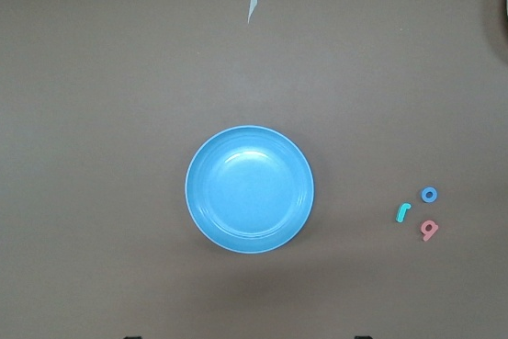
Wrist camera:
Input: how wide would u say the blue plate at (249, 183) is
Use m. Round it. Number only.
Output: 0.20
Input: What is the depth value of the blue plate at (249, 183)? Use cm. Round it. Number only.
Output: 56
